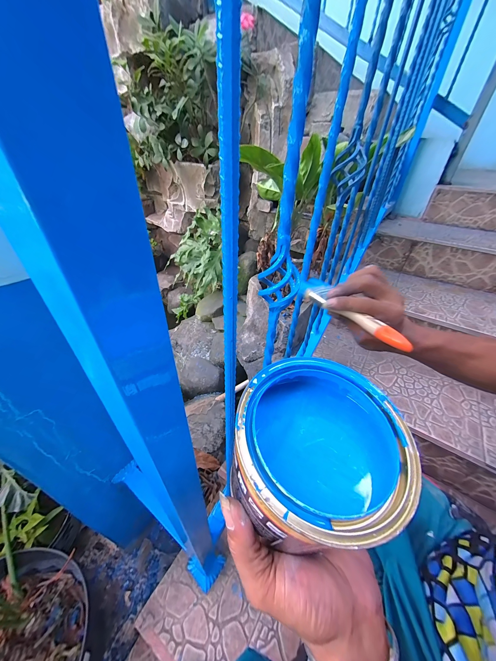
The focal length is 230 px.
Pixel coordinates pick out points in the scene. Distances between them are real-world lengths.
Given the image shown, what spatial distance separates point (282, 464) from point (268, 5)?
6.698 ft

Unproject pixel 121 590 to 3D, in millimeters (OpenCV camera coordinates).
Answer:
(-385, 790, 703)

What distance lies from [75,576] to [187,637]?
32.4 cm

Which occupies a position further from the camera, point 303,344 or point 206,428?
point 206,428

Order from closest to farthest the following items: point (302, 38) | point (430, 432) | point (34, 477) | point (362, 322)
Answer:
point (302, 38), point (362, 322), point (34, 477), point (430, 432)

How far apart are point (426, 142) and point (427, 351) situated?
3.785 feet

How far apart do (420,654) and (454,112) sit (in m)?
1.561

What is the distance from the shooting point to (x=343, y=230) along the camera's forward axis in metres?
0.513

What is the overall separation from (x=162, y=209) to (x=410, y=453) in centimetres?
240.5

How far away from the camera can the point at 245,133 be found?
1.294 metres

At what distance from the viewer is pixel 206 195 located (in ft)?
4.553

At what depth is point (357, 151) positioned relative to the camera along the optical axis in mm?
342

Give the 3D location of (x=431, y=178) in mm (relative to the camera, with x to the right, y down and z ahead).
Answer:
(828, -687, 1041)

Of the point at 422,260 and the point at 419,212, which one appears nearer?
the point at 422,260

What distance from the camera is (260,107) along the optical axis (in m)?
1.104

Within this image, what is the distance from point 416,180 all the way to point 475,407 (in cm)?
101.1

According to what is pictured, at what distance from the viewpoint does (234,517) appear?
0.533ft

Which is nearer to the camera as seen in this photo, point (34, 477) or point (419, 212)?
point (34, 477)

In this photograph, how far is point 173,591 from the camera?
0.562 metres

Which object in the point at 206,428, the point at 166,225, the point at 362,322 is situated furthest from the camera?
the point at 166,225

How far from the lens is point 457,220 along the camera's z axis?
3.429 feet

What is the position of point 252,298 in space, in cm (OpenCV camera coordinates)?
(1.8, -13.0, 94.2)

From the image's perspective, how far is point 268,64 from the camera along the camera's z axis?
1068 millimetres
